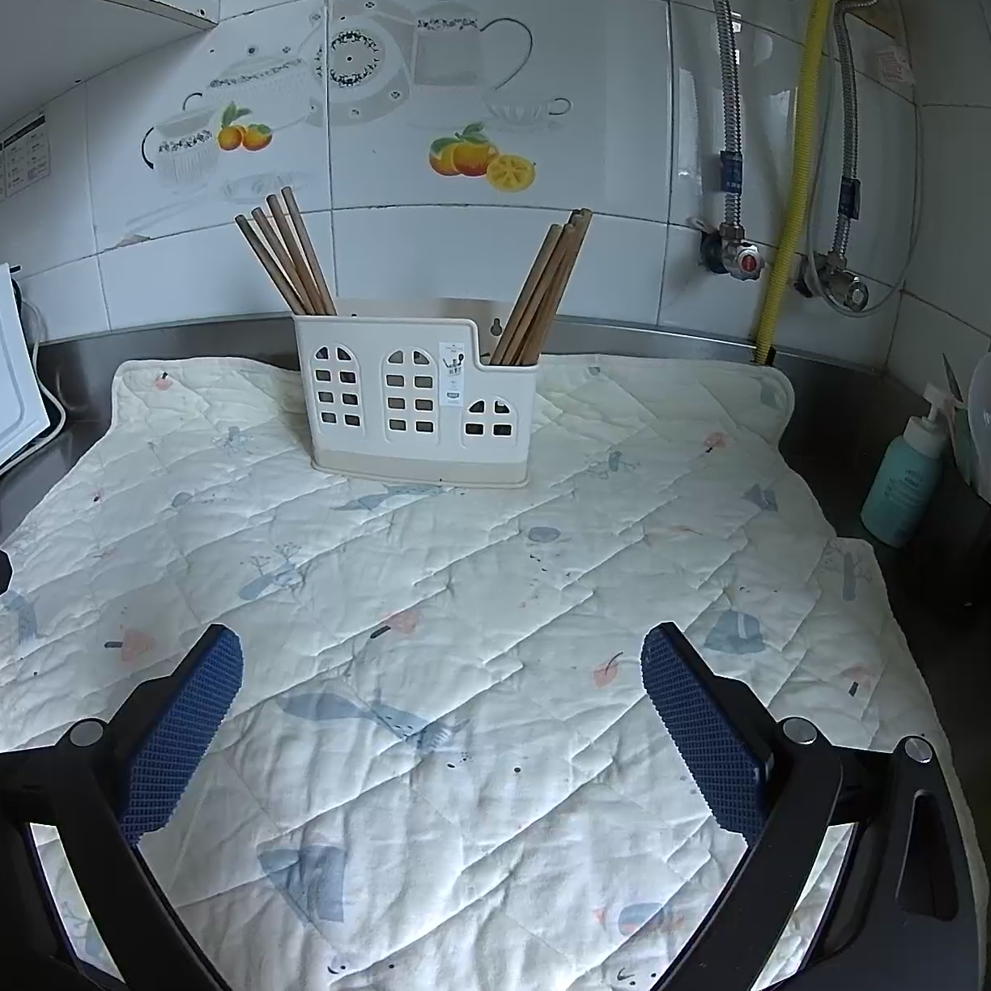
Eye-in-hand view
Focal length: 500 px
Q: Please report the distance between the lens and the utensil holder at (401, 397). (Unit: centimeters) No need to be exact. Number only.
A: 38
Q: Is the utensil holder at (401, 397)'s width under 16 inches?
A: Yes.
